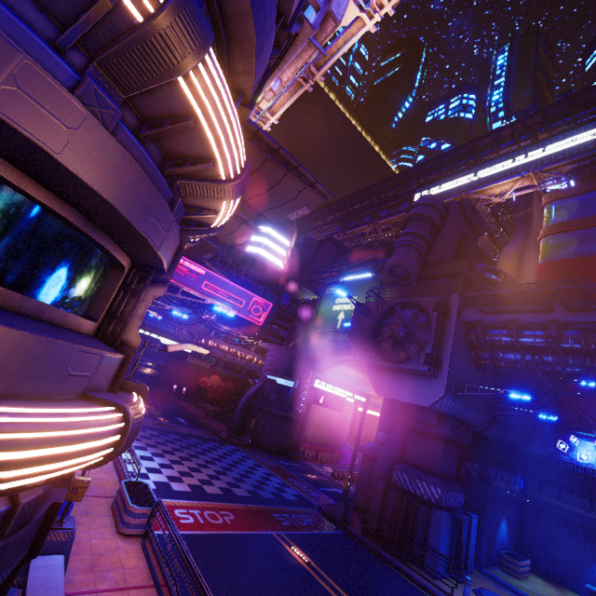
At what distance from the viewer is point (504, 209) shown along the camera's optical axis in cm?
5188

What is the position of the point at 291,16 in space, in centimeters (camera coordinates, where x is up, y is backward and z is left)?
(786, -831, 17)

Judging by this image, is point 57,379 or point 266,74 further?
point 266,74

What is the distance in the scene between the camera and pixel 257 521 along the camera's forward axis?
14.1 m

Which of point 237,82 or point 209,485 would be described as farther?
point 209,485

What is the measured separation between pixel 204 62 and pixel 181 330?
1943 inches

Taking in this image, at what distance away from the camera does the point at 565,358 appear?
13.8m

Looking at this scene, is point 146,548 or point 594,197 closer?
point 146,548

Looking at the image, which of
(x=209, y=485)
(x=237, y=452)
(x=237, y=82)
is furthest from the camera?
(x=237, y=452)

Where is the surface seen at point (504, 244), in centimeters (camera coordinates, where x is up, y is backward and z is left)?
(936, -5209, -3606)

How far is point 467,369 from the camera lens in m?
16.4

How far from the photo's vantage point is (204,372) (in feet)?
167

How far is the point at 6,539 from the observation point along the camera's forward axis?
3.59 meters

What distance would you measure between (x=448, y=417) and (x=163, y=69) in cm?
1888

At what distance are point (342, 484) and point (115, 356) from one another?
90.7 feet

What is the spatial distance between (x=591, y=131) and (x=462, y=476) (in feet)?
131

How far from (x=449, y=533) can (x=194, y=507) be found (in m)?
12.4

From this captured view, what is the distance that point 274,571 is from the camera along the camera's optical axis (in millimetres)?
10562

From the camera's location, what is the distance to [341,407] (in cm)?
1788

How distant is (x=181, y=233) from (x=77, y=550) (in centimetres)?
920

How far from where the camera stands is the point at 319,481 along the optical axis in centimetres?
2517

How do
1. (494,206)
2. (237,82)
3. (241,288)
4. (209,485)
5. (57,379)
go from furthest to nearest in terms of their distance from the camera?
(494,206), (241,288), (209,485), (237,82), (57,379)

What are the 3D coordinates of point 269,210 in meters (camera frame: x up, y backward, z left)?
(3.81, -13.02, 1.24)
